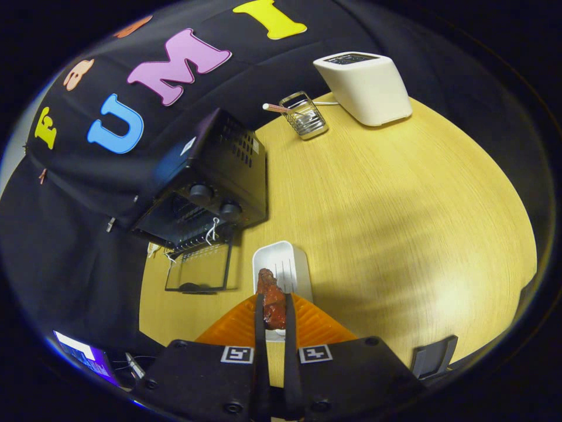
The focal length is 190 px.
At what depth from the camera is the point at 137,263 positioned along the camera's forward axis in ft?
2.910

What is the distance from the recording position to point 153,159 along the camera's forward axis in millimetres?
720

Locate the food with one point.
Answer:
(272, 301)

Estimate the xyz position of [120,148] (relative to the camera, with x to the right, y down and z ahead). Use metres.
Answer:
(-0.746, -0.351, 0.614)

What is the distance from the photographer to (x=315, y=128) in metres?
0.402

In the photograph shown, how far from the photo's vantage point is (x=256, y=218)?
1.177 feet

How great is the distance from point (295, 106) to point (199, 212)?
372 mm

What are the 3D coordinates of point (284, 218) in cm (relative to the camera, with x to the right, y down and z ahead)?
(0.6, 1.5, 35.5)

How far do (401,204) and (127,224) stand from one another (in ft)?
1.852

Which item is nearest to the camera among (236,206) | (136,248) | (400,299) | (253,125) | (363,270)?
(400,299)

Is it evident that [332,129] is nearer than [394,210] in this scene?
No

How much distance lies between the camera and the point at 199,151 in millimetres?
258

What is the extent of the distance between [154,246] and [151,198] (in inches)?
20.76

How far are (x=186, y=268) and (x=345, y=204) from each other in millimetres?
429

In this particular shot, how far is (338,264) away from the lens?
25.1cm

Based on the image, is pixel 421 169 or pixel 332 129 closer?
pixel 421 169

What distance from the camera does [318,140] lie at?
1.378 ft

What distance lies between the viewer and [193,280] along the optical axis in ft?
1.323

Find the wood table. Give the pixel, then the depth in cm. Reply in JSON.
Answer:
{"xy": [390, 223], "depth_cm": 23.6}

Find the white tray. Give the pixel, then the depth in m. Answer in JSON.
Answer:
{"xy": [284, 266], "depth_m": 0.272}
